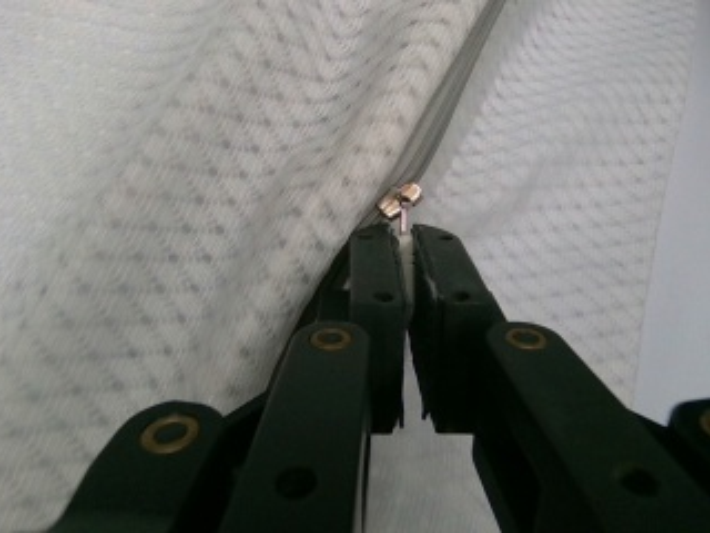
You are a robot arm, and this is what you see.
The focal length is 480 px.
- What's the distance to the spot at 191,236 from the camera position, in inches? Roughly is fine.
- 5 inches.
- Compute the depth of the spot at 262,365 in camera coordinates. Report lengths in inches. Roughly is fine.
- It's 4 inches away.
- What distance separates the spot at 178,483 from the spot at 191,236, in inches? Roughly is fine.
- Straight line: 3 inches.
